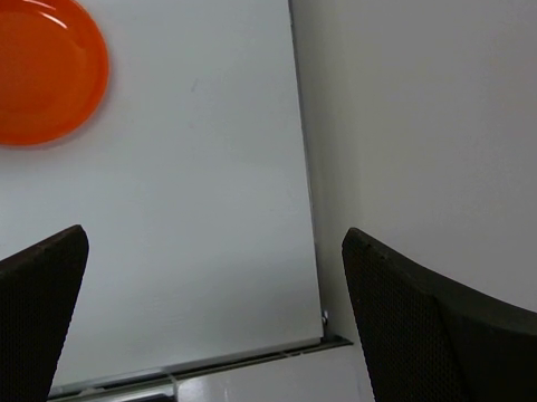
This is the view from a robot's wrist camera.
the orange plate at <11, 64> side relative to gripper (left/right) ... Left
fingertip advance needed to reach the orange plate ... 9.3 in
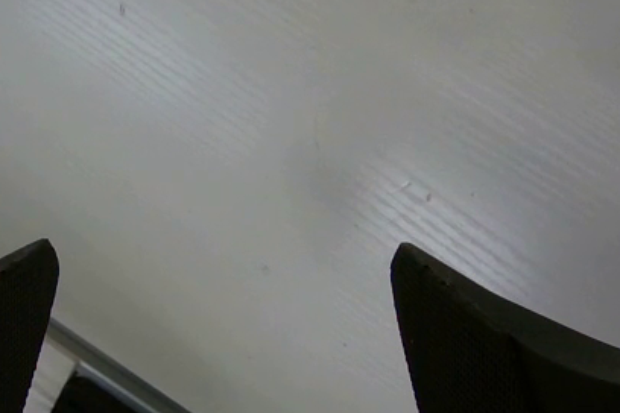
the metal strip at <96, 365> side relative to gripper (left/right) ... Left
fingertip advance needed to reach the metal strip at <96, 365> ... 2.6 in
